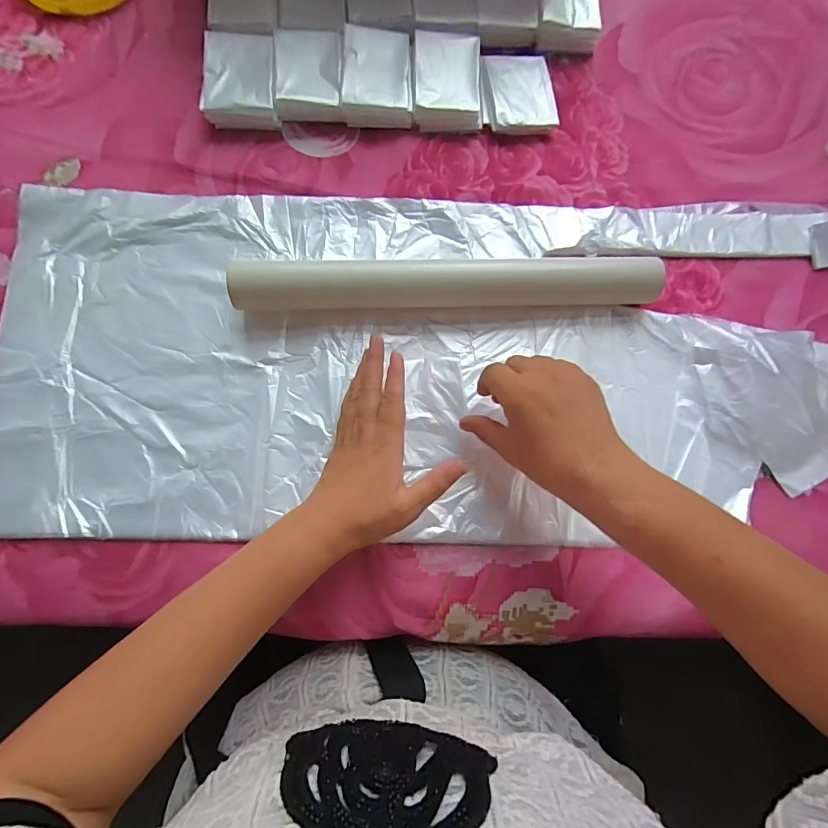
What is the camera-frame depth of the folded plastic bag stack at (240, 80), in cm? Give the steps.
Edges: (240, 33), (240, 129)
Physical size across the line of sight ≈ 9.2 cm
Size in pixels = 129 − 33 = 96 px
Focal length ≈ 430 px
Distance from the camera = focal length × physical size / size in pixels = 430 × 9.2 / 96 = 41.2 cm
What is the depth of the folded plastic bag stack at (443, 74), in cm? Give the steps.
Edges: (447, 33), (447, 132)
Physical size across the line of sight ≈ 9.7 cm
Size in pixels = 132 − 33 = 99 px
Distance from the camera = focal length × physical size / size in pixels = 430 × 9.7 / 99 = 42.1 cm
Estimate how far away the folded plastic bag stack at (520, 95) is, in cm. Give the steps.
Edges: (518, 56), (518, 135)
Physical size across the line of sight ≈ 7.9 cm
Size in pixels = 135 − 56 = 79 px
Distance from the camera = focal length × physical size / size in pixels = 430 × 7.9 / 79 = 43.0 cm
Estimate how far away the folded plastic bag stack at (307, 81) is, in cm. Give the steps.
Edges: (307, 30), (307, 121)
Physical size across the line of sight ≈ 8.9 cm
Size in pixels = 121 − 30 = 91 px
Distance from the camera = focal length × physical size / size in pixels = 430 × 8.9 / 91 = 42.1 cm
